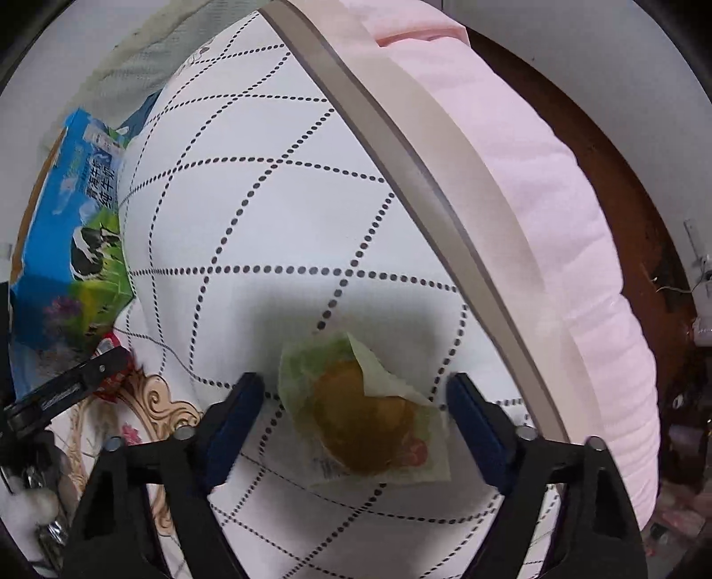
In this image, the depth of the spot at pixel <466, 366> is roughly 10.2 centimeters.
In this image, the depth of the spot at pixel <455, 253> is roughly 11.2 centimeters.
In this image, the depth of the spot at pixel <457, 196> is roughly 11.4 centimeters.
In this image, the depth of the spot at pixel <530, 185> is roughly 11.3 centimeters.
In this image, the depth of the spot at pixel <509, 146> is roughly 11.5 centimeters.
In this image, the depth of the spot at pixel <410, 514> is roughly 10.1 centimeters.
